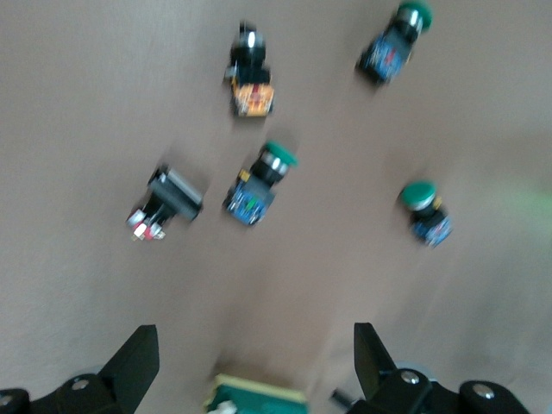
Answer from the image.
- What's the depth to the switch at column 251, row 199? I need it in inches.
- It's 12.3 in away.
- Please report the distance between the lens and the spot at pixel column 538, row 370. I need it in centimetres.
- About 60.0 cm from the camera.
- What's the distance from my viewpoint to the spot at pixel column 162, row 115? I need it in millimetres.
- Roughly 296 mm.
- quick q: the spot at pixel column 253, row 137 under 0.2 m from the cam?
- No
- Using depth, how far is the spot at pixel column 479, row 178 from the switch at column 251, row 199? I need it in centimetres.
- Straight line: 32.7 cm.
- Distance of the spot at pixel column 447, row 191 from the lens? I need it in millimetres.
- 431 mm or so.
